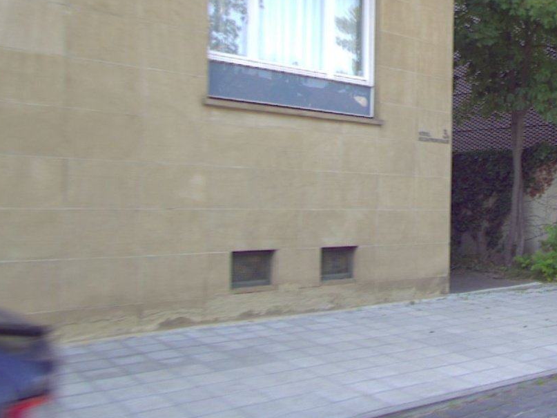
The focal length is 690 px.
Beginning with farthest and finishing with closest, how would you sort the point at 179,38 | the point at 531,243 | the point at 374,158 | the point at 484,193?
the point at 484,193 > the point at 531,243 > the point at 374,158 > the point at 179,38

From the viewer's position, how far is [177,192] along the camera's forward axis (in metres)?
7.42

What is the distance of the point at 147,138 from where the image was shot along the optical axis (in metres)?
7.23

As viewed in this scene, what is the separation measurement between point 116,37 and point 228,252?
7.78ft

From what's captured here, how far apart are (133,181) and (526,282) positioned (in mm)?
6636

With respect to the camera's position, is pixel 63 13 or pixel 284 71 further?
pixel 284 71

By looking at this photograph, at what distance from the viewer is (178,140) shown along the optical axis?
7420mm

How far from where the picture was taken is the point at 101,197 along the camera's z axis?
700 cm

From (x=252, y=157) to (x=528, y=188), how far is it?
271 inches

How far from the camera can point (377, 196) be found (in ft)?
29.0

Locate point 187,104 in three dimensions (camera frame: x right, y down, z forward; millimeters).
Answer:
(-912, -1042, 7447)

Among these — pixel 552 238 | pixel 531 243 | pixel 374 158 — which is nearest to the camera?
pixel 374 158

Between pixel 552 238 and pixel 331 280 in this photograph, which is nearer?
pixel 331 280

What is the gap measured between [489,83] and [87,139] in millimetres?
8157

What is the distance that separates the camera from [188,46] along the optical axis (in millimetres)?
7437

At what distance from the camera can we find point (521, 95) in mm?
11416

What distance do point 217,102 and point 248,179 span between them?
0.87 meters

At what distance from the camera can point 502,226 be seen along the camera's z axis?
13.1 m

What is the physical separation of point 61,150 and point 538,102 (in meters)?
7.08

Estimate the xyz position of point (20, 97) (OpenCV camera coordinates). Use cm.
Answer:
(-222, -95, 661)

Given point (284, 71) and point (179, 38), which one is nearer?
point (179, 38)

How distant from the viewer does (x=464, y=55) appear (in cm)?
1171

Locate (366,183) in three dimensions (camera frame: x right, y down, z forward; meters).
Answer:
(1.13, -0.31, 8.75)
